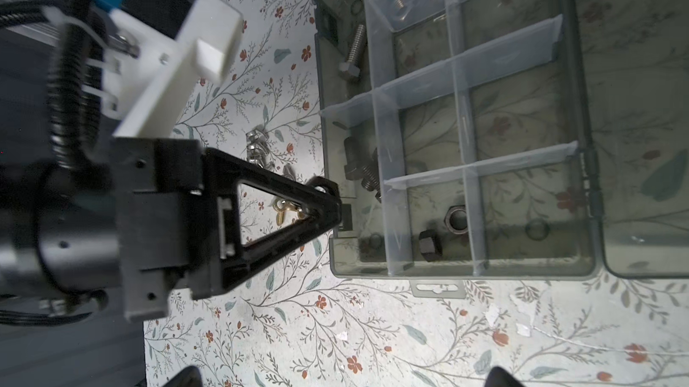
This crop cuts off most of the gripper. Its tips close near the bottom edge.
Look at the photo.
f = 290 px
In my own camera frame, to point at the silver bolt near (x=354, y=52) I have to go up.
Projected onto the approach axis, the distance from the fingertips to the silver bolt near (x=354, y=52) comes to 28 centimeters.
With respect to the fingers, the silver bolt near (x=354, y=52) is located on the right.
